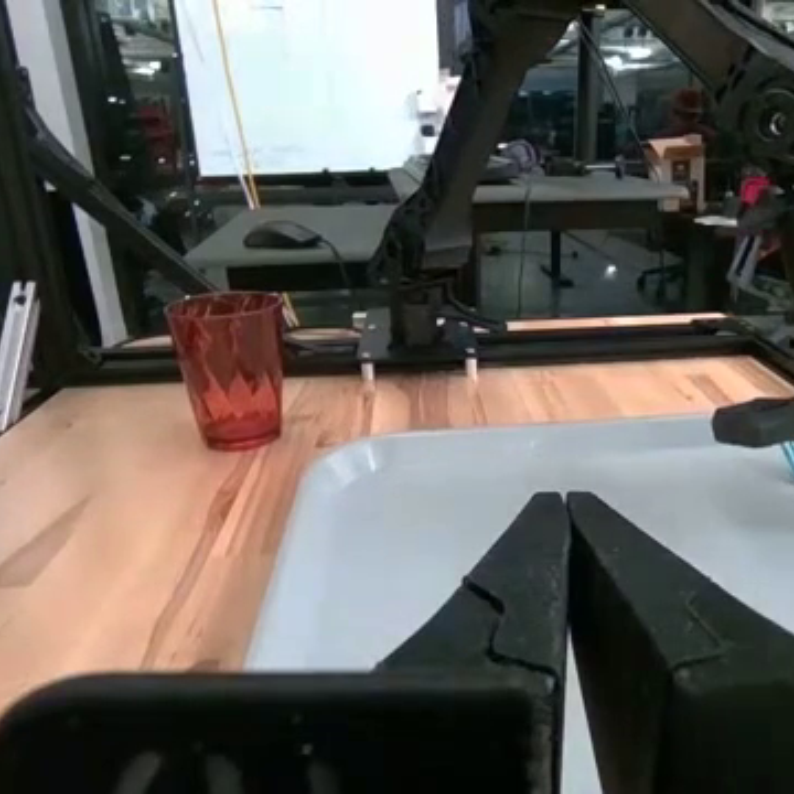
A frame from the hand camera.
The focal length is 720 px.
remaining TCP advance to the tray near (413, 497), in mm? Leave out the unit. 338
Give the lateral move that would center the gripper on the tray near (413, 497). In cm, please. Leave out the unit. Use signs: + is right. -6.8
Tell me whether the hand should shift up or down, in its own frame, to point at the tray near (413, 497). down
